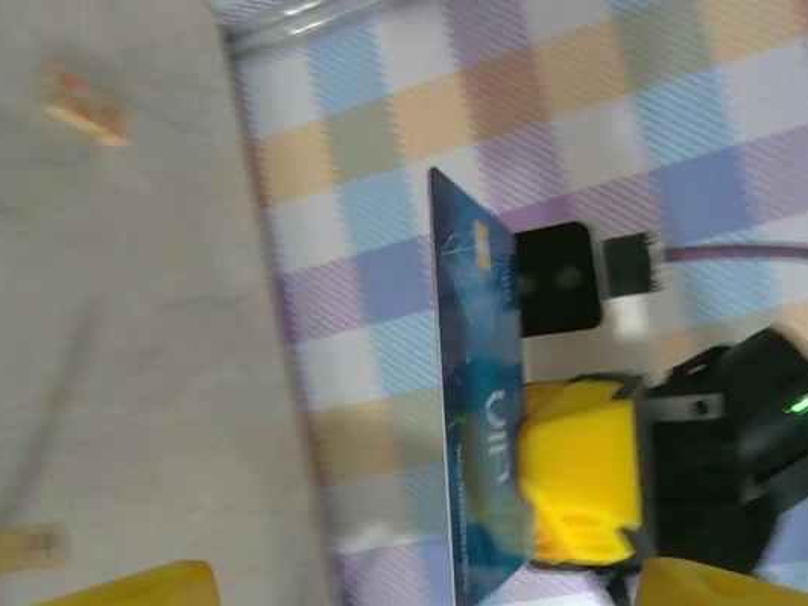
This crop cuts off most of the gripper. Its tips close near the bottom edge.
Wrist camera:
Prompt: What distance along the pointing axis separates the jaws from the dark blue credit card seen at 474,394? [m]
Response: 0.045m.

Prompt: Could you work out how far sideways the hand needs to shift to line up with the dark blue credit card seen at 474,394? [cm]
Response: Right 1.1cm.

